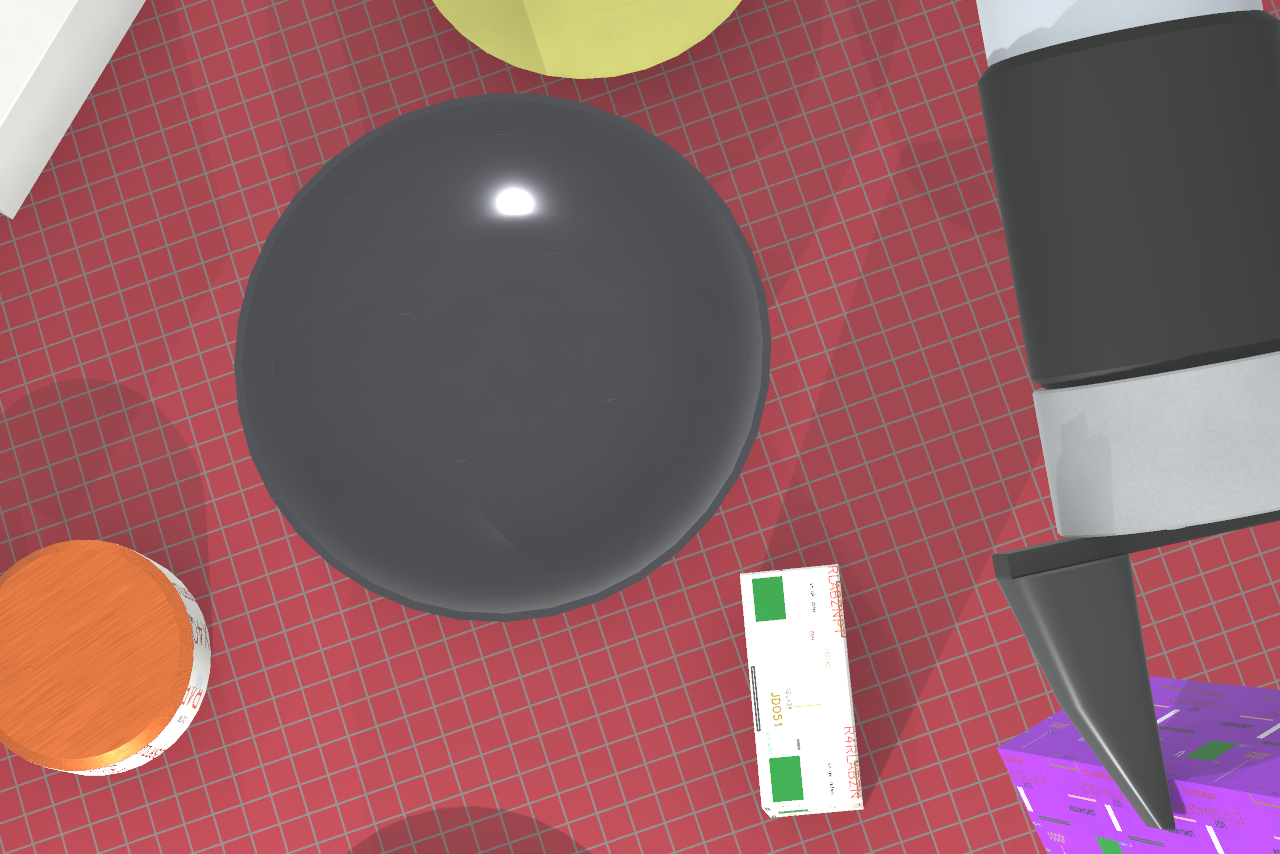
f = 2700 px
How far do you reckon the box at (801, 691) is from the can at (97, 658)? Say it as you would aloud.

twenty-six centimetres

How far do you reckon the bowl at (502, 357) is from the spot at pixel (116, 263)? Say it as you would aloud.

sixteen centimetres

How far do you reckon the spot at pixel (357, 425) is from the spot at pixel (819, 418)? Say it as you would aloud.

seventeen centimetres

How far do you reckon the spot at pixel (969, 18) is from the spot at pixel (591, 70)? Say it as you would aloud.

fifteen centimetres

How far do you reckon the spot at pixel (87, 400) is from the spot at pixel (997, 608)? Say it as you would aloud.

thirty-six centimetres

Tell me the distance from the viewpoint to the can at (97, 658). Say it as you would aloud.

ninety-eight centimetres

How far is the bowl at (502, 357) from me, looking through this camera? Say it as you would aloud.

one hundred two centimetres

